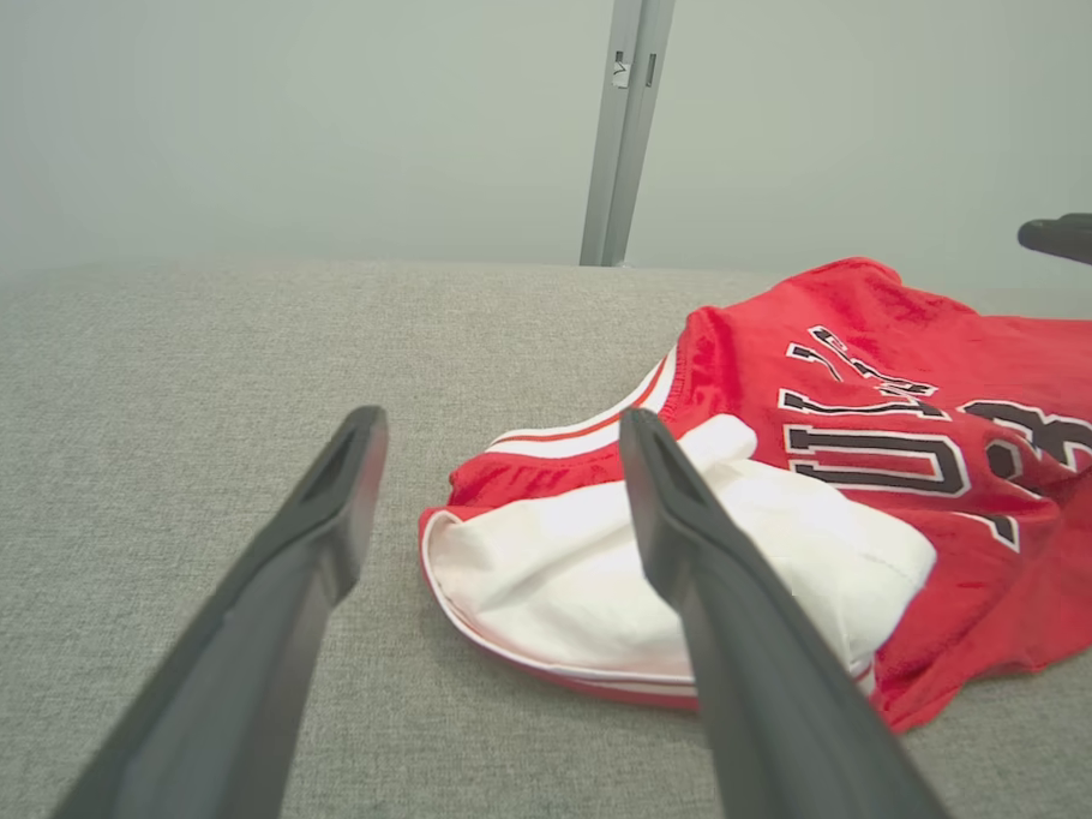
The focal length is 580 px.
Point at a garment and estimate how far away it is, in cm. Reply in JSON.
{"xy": [983, 423], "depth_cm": 21.9}
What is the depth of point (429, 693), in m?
0.19
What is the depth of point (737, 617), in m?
0.07
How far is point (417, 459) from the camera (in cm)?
26.5
